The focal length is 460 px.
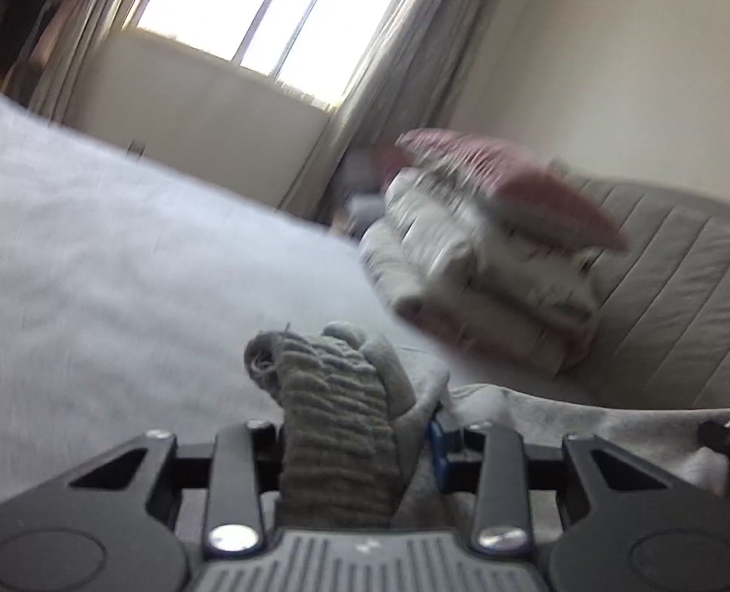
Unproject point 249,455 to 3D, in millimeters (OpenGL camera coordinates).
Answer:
(-23, -32, -87)

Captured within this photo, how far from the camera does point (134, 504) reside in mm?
63

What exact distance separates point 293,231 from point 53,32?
1676mm

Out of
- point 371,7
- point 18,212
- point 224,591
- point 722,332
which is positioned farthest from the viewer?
point 371,7

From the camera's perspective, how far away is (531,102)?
203.5 centimetres

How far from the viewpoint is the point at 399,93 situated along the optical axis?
2.325m

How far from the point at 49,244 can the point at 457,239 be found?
0.776 m

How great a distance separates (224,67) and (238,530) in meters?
2.524

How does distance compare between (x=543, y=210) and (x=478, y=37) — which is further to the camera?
(x=478, y=37)

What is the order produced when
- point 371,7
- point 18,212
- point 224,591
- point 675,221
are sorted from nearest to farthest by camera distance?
point 224,591 → point 18,212 → point 675,221 → point 371,7

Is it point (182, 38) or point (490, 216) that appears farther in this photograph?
point (182, 38)

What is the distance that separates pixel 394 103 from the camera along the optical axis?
92.02 inches

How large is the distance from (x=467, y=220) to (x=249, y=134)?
171.4cm

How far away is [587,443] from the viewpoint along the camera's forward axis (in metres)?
0.088

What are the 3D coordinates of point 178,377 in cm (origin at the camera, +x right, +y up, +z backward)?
(-18.5, -8.1, -42.3)

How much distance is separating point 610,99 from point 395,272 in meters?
1.252

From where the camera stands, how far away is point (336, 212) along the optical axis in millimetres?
2355

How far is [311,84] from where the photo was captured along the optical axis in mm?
2422

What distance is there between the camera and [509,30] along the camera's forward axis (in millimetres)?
2361

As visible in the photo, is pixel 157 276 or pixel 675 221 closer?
pixel 157 276

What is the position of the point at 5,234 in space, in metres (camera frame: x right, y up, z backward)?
(-0.484, 0.082, -0.475)

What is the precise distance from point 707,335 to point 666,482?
108.3 centimetres

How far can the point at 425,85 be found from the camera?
234.6cm
